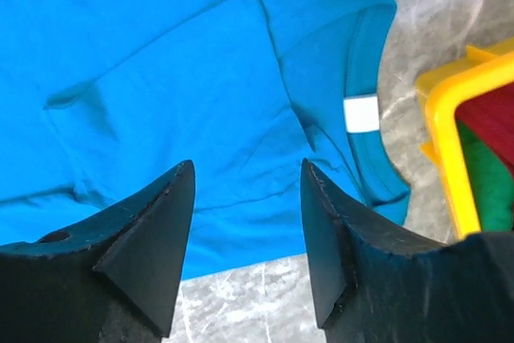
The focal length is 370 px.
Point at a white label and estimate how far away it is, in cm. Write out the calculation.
Location: (361, 111)
Opposite edges: (344, 116), (378, 112)
Apparent size = sqrt((378 - 344)**2 + (116 - 112)**2) = 34 px
True size ~ 2.3 cm
Distance = focal length * true size / apparent size = 370 * 2.3 / 34 = 25.0 cm
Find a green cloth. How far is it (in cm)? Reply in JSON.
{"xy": [491, 181], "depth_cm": 24.1}
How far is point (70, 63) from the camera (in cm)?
24.2
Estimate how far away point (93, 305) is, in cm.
6.1
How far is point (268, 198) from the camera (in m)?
0.293
